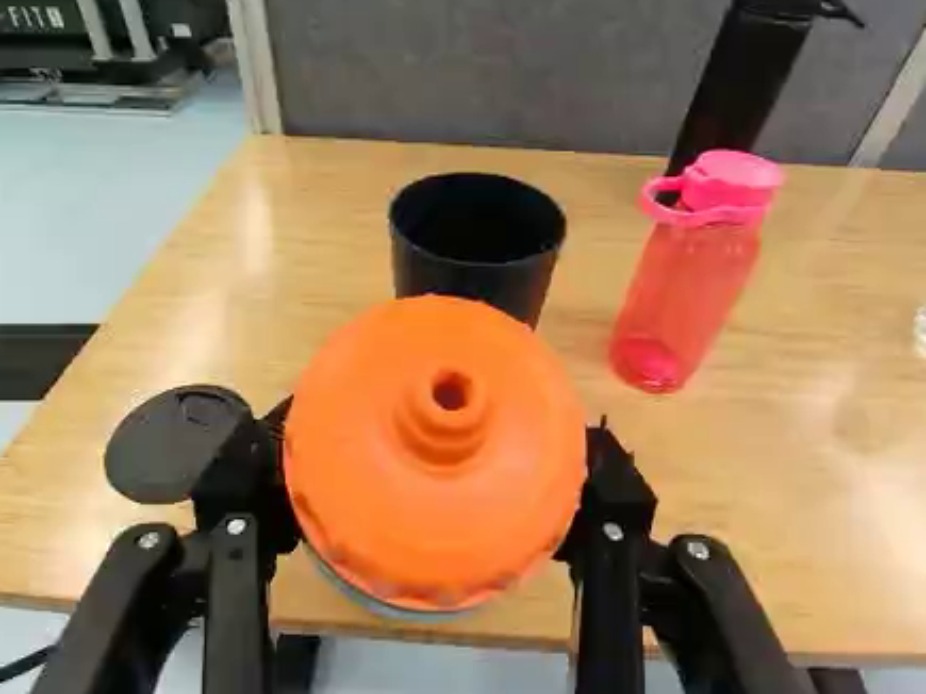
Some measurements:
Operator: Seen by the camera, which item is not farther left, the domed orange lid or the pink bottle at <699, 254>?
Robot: the pink bottle
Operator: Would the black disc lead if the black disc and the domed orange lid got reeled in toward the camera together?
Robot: no
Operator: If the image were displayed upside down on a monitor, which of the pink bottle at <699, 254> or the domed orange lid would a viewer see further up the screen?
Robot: the domed orange lid
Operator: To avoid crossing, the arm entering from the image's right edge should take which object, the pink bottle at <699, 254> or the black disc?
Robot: the pink bottle
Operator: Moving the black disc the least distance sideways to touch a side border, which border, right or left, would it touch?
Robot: left
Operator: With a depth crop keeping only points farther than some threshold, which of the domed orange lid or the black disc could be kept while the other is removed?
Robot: the black disc
